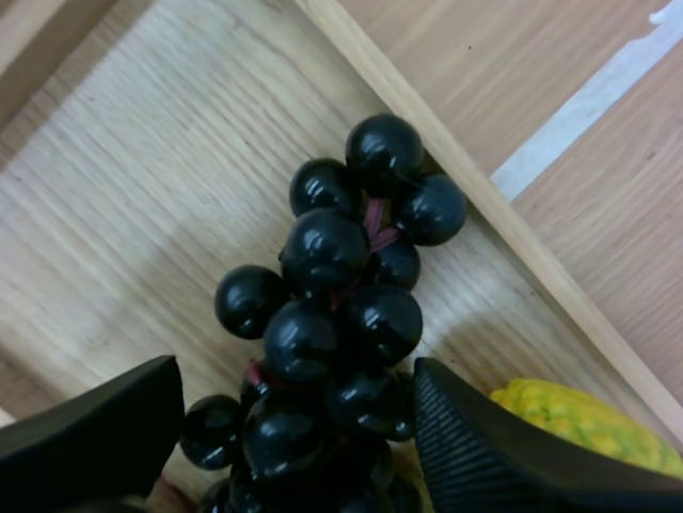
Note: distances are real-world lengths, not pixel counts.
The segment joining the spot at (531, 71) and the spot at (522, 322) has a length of 84 mm.
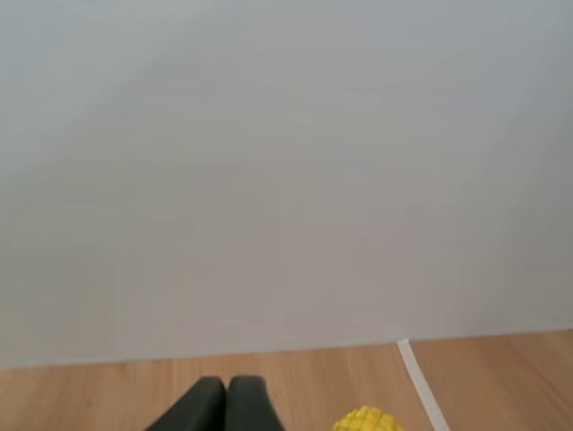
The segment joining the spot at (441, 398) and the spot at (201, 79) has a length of 332 mm.
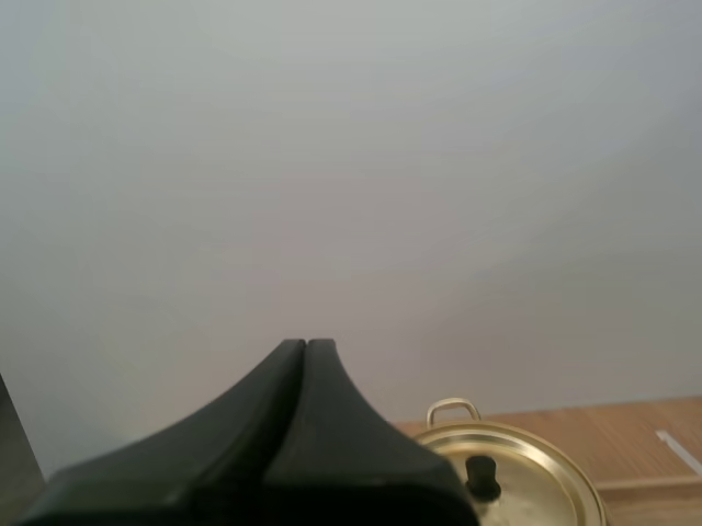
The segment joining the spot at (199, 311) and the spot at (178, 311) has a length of 26 mm.
